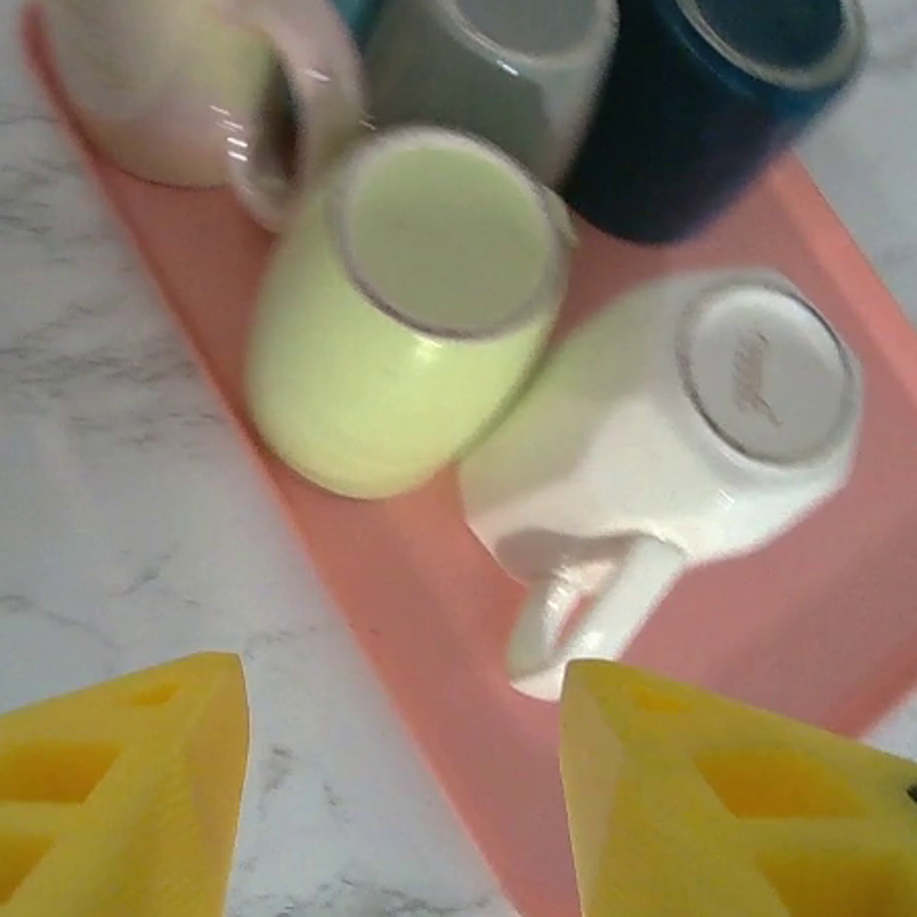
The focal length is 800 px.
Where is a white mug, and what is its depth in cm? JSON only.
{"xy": [688, 425], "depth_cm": 17.7}
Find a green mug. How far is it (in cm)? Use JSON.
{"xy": [412, 287], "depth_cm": 17.8}
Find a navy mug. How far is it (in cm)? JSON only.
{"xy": [733, 57], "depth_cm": 24.5}
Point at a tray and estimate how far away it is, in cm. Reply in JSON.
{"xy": [818, 627], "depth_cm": 29.7}
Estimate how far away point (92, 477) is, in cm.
25.3
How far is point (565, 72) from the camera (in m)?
0.209
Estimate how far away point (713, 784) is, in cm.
6.8
